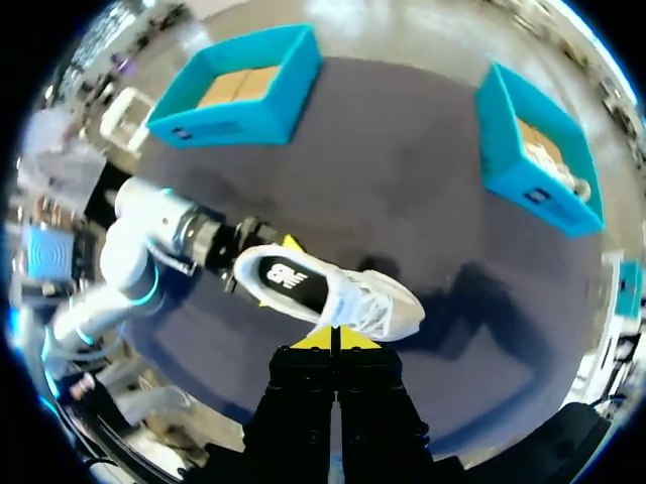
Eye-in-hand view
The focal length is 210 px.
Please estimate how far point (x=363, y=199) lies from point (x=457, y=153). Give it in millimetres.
I'd say 229 mm.

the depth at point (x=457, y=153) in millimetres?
355 mm from the camera.

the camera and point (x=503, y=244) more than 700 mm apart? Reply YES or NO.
NO

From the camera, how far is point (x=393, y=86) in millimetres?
Maybe 382 mm.

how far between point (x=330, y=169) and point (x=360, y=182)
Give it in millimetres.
~61 mm

